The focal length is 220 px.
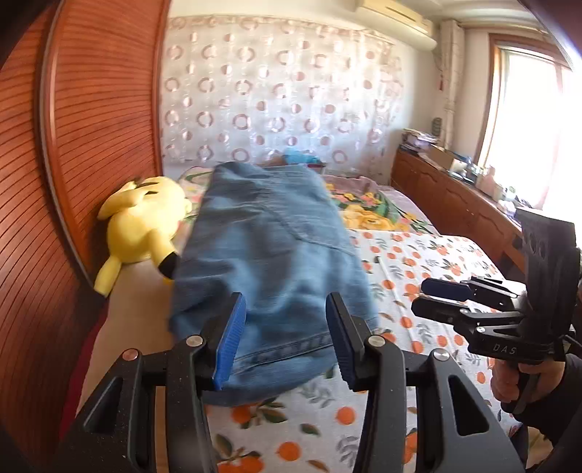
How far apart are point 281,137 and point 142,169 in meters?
1.33

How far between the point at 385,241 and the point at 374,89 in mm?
1925

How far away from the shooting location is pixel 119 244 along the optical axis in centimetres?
47.3

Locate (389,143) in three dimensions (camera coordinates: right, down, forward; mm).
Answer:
(1020, -1001, 1892)

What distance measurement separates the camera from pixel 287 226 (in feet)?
0.68

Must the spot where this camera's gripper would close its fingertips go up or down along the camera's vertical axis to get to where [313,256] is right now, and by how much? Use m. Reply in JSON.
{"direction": "up", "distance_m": 0.025}

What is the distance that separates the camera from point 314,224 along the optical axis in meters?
0.22

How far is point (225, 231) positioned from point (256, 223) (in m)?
0.03

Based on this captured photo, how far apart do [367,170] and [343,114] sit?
60.3 centimetres

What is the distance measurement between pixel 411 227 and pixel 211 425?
1179 mm

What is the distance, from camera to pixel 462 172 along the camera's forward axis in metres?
1.37

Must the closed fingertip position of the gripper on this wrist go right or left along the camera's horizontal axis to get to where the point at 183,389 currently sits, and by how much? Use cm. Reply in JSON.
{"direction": "left", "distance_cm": 3.0}

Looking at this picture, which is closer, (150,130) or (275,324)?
(275,324)

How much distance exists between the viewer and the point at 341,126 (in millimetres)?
1791

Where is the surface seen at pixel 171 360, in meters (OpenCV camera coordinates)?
(-0.039, 0.039, 0.062)

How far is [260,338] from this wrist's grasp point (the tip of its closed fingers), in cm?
3.8

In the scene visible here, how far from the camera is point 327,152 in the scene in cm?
192.8

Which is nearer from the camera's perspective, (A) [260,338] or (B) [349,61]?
(A) [260,338]

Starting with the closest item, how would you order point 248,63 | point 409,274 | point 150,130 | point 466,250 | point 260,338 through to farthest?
point 260,338 < point 409,274 < point 466,250 < point 150,130 < point 248,63

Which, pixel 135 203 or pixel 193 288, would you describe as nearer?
pixel 193 288

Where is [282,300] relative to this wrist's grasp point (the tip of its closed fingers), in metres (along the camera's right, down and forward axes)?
(-0.003, 0.005, 0.027)

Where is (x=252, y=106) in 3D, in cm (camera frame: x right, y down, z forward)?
(-27.7, -115.6, 160.9)

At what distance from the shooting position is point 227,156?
183.5 centimetres

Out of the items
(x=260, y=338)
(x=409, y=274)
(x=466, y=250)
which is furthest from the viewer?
(x=466, y=250)

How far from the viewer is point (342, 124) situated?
178.0 cm

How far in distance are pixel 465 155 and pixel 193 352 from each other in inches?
91.08

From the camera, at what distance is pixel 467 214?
1.23 meters
